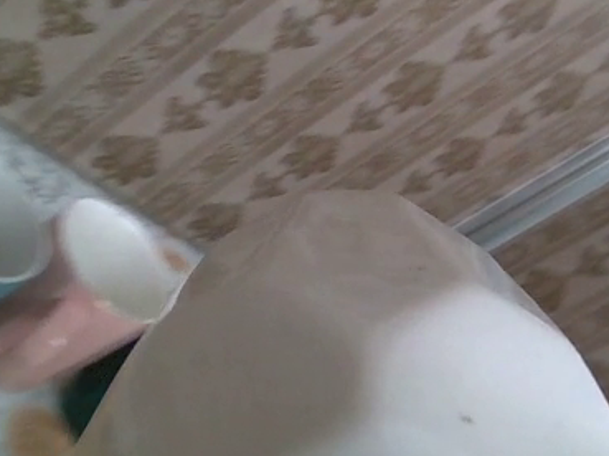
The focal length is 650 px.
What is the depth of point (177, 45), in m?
0.559
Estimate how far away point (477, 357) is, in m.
0.071
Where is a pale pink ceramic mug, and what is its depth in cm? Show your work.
Pixel: (109, 283)
Opposite edges: (13, 389), (143, 223)
Apparent span = sqrt((143 - 13)^2 + (389 - 223)^2) = 211 px
Physical span ≈ 12.3 cm
Depth = focal length * physical span / apparent span = 650 * 12.3 / 211 = 37.9 cm
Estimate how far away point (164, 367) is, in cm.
7.3
